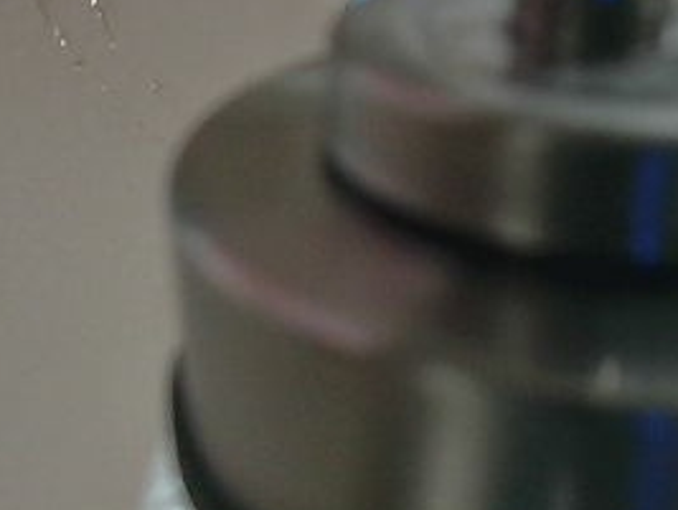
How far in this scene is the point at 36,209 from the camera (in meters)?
0.39

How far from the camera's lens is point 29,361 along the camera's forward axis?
40.4 cm

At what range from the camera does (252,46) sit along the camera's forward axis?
0.53 m

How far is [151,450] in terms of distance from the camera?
523 millimetres

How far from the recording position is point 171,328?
1.687ft
